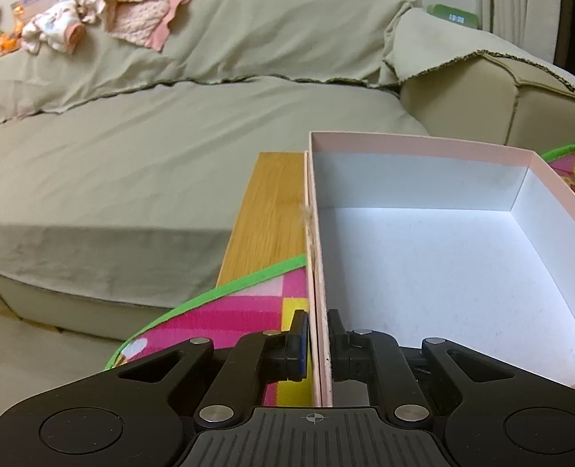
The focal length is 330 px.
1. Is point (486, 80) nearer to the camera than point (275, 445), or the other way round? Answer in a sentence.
Of point (275, 445) and point (486, 80), the one in front from the camera's view is point (275, 445).
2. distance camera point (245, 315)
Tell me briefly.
Point (245, 315) appears at a camera distance of 0.187 meters.
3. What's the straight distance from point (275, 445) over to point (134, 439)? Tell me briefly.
Point (275, 445) and point (134, 439) sit about 0.027 meters from each other.
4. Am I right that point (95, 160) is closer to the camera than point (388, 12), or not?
Yes.
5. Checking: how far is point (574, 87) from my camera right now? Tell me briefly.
Judging by eye, point (574, 87) is 0.261 meters from the camera.
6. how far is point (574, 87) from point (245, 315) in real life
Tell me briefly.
The distance of point (245, 315) from point (574, 87) is about 0.440 meters.
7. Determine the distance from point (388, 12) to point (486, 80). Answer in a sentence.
Taking depth into account, point (388, 12) and point (486, 80) are 0.529 meters apart.
